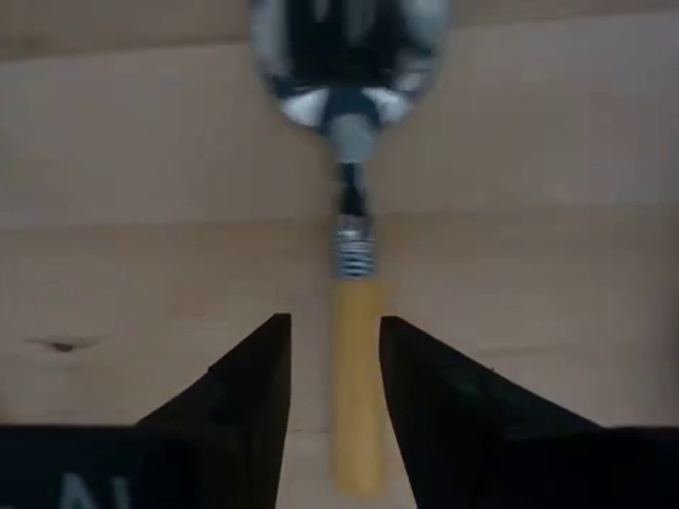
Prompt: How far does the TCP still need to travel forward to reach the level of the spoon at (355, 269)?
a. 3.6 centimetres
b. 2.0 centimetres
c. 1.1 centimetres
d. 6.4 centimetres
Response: a.

